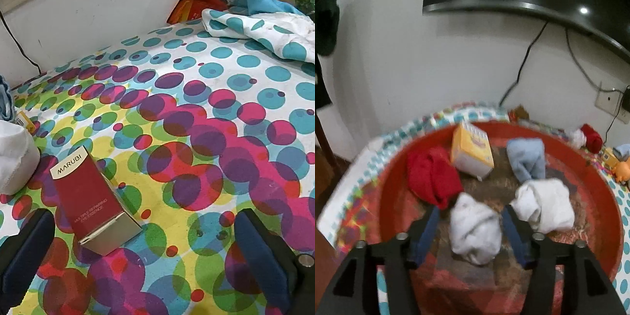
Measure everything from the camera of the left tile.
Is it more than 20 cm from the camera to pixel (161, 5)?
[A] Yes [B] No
A
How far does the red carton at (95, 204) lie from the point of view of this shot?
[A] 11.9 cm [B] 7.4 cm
A
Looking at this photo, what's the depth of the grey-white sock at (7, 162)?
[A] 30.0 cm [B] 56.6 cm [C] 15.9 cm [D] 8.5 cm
C
